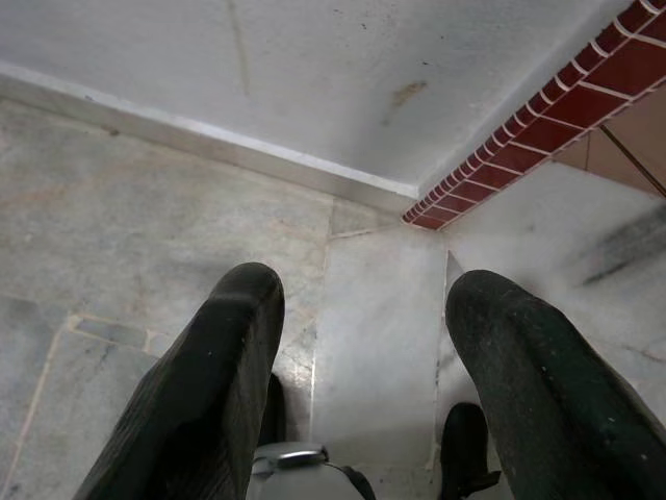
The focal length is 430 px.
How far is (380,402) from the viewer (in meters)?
0.667

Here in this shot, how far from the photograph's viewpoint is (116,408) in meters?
0.616

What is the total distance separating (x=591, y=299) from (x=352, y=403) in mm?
479

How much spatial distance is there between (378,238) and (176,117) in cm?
36.8

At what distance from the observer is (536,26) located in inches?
12.93

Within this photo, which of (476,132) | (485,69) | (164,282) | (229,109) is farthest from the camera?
(164,282)

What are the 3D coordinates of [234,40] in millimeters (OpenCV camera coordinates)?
(-105, -216, 434)

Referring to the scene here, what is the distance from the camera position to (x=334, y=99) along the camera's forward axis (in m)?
0.485

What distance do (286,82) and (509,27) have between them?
0.241 metres

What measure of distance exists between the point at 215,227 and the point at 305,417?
33.0cm

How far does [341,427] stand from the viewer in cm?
65.1

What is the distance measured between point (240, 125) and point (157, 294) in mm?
289

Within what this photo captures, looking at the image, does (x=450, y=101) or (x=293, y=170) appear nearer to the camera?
(x=450, y=101)

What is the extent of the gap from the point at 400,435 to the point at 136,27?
0.651 meters

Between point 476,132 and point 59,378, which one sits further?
point 59,378

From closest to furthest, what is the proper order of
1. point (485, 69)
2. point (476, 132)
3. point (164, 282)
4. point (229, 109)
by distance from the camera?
point (485, 69)
point (476, 132)
point (229, 109)
point (164, 282)

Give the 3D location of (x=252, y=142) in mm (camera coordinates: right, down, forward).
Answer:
(-125, -160, 629)

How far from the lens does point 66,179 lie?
0.675 m

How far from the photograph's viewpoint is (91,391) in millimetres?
616

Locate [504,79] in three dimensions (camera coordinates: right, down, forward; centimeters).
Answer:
(15.6, -15.8, 39.1)

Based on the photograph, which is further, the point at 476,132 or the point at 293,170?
the point at 293,170

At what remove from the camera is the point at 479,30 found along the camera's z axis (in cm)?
34.8

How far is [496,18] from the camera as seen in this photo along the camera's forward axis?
33.2 cm
